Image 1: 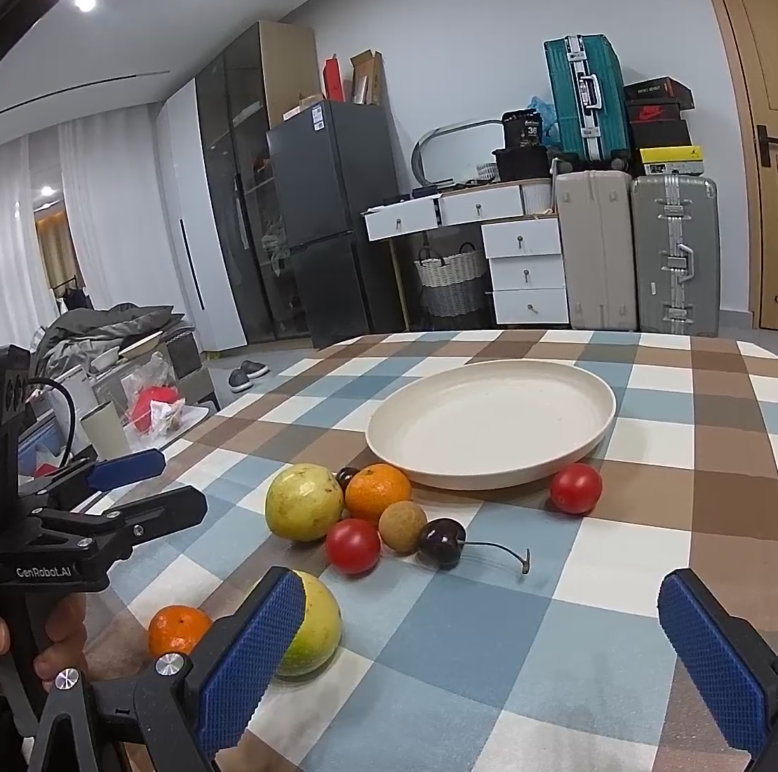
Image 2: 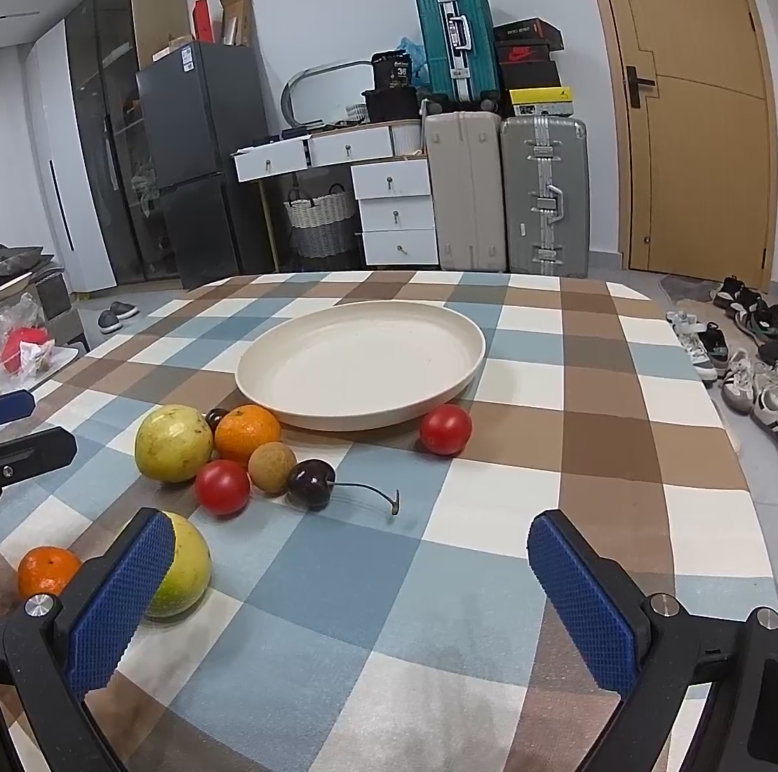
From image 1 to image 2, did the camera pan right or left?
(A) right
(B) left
(A)
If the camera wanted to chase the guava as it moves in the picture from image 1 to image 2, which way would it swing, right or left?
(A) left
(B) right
(A)
